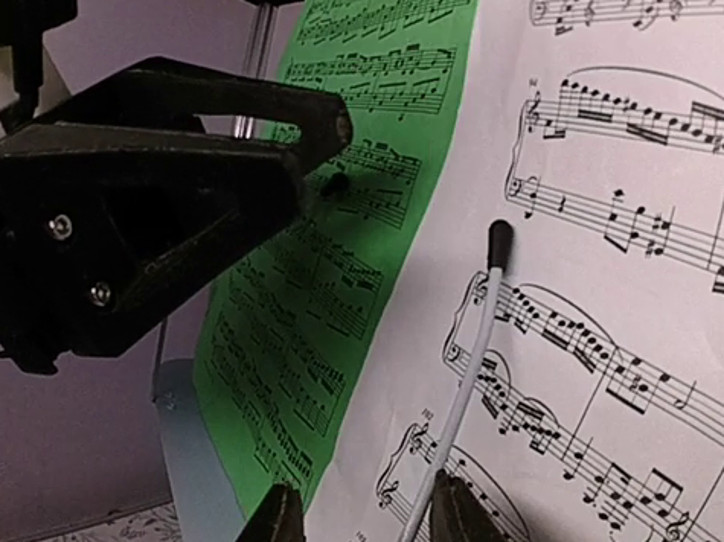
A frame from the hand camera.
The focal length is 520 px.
How far is the fingertip position from the white music sheet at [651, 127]? Answer in centimetres. Roughly 9.4 cm
